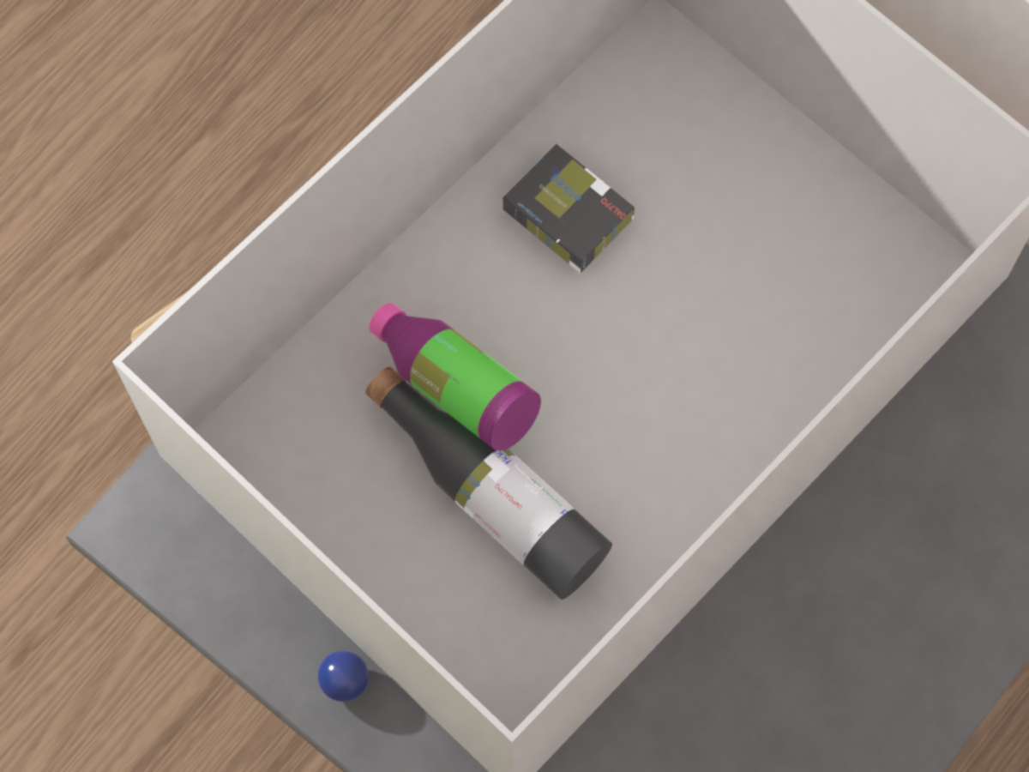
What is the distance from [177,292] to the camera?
2.579 metres

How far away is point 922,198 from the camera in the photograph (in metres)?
1.842

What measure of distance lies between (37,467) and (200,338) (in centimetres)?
89.9

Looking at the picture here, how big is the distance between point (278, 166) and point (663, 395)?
0.963 metres

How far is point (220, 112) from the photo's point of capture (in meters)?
2.659

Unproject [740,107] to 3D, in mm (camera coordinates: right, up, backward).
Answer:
(195, 240, -1894)

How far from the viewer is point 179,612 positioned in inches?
68.77

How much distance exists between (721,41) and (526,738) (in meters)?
0.685

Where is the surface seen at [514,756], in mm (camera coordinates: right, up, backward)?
(0, -262, -1548)

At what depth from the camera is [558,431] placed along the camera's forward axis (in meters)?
1.794

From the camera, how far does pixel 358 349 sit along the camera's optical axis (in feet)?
5.969

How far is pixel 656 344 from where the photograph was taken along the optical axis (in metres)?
1.819

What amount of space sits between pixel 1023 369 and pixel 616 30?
458mm

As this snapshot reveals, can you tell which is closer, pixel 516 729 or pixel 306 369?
pixel 516 729

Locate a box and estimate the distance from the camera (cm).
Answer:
(568, 208), 183.4 cm

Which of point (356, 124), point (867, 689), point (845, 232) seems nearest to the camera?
point (867, 689)

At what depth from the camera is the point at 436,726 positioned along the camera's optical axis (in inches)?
67.51

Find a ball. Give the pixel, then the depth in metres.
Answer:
[343, 676], 1.689 metres

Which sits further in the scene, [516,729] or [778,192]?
[778,192]
